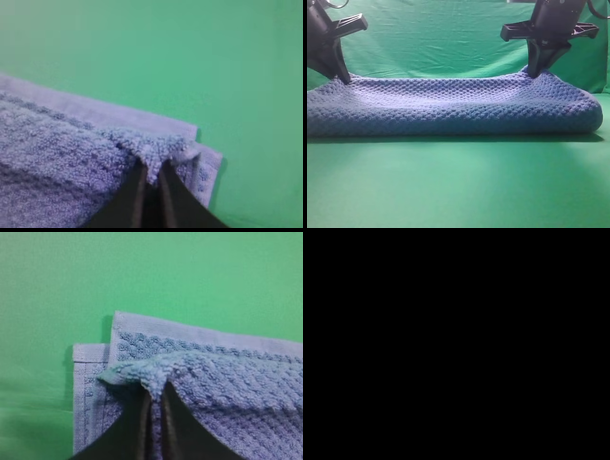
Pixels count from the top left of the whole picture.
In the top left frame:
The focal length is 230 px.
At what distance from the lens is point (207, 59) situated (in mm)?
216

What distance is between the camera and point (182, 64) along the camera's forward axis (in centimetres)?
21.4

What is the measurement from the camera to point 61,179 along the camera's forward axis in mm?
151

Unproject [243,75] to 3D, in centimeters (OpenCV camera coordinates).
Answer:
(8.4, -3.0, 21.5)

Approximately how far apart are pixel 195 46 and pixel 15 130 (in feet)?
0.528

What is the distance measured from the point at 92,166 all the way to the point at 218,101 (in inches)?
4.77

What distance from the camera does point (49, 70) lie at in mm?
203

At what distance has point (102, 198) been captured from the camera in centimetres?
15.7

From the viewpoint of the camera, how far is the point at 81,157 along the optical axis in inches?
5.91

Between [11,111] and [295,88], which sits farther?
[295,88]

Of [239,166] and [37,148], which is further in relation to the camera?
[239,166]

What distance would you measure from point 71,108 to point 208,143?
11.5 cm

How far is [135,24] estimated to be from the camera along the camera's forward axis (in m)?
0.219

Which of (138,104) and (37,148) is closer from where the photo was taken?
(37,148)

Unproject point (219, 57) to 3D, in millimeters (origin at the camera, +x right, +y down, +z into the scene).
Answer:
(64, -47, 218)

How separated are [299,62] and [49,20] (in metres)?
0.234

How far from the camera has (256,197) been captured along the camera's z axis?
0.194 m
